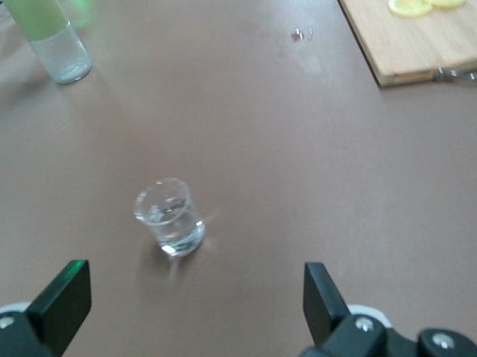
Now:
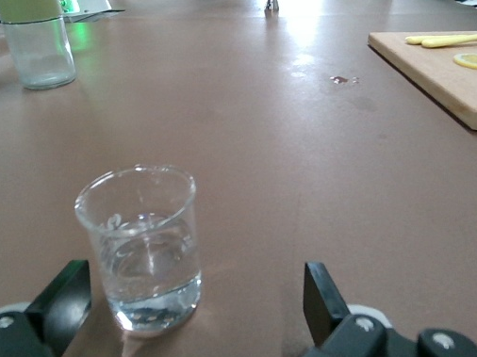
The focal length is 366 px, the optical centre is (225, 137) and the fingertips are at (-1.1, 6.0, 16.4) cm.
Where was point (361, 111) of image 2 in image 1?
[310, 73]
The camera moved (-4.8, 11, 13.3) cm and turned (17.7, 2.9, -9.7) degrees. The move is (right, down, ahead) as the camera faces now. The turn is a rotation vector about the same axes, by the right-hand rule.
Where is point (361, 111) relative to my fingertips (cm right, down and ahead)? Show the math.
Match in image 1: (310, 73)
Lens distortion: small
Corrected for the turn = (310, 73) rotated by (-17.7, -2.9, 9.7) degrees = (290, 200)
Parallax in y = 200 - 111 = 89 px
Pixels from centre = 200 - 137 = 63 px
Depth = (focal length * move down - pixels from centre * move ahead) / parallax = (366 * 11 - 63 * 13.3) / 89 = (4026 - 837.9) / 89 = 3188.1 / 89 = 35.8 cm
Right of the camera = (x - centre x) * depth / focal length = (361 - 225) * 35.8 / 366 = 13.3 cm
Down from the camera = (y - centre y) * depth / focal length = (111 - 137) * 35.8 / 366 = -2.5 cm
From the fingertips = (right, down, depth) - fingertips = (13.3, -2.5, 35.8) - (-1.1, 6.0, 16.4) = (14.4, -8.5, 19.4) cm
Between the fingers? no
